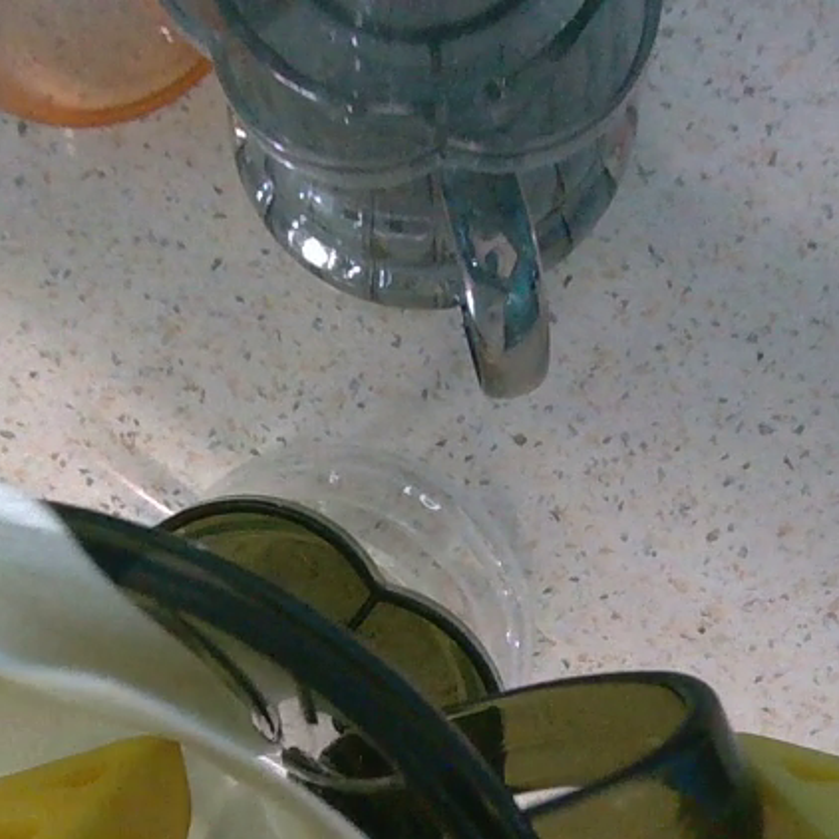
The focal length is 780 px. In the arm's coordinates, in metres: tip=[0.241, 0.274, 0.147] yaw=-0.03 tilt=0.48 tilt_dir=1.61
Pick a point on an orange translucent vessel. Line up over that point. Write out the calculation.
Orange translucent vessel: at (52, 60)
Where the gripper would land: (440, 774)
Offset right in the picture ≈ -0.117 m
Offset up in the picture ≈ 0.165 m
Picture right, in the arm's axes = (cos(yaw), sin(yaw)) = (cos(-0.03), sin(-0.03)) = (1.000, -0.030)
Picture up, in the arm's axes = (-sin(yaw), cos(yaw)) = (0.030, 1.000)
Move = offset right * picture right + offset up * picture up = -0.117 * (1.000, -0.030) + 0.165 * (0.030, 1.000) = (-0.112, 0.169) m
New position = tip + move = (0.241, 0.274) + (-0.112, 0.169) = (0.129, 0.443) m
Length of the move = sqrt((-0.112)^2 + 0.169^2) = 0.203 m
Lined up before moving (within 0.02 m)? 0.203 >= 0.02, so no
